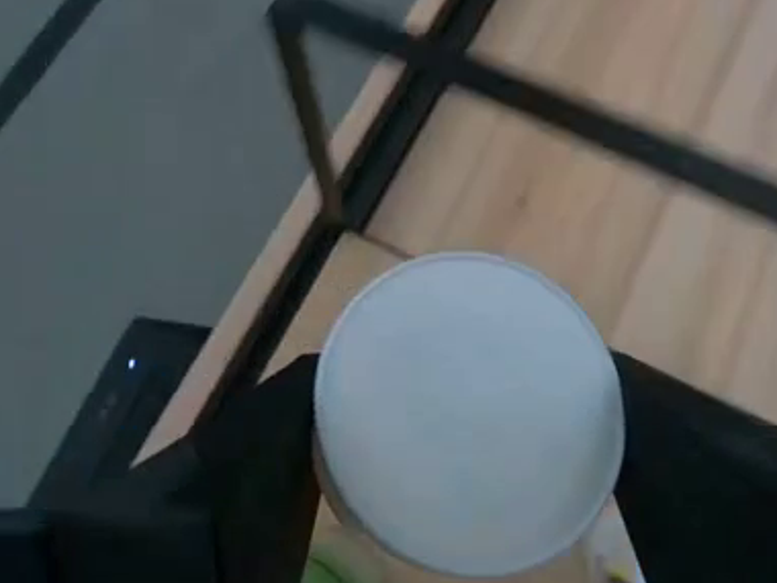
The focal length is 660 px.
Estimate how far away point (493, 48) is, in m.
0.362
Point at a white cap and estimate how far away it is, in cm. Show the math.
Pixel: (469, 383)
Edges: (470, 254), (470, 575)
Apparent span = 575 − 254 = 321 px
Actual span ≈ 4.3 cm
Distance from the camera = focal length × actual span ÷ apparent span = 660 × 4.3 ÷ 321 = 8.8 cm
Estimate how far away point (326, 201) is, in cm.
26.0
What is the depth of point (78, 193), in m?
1.247
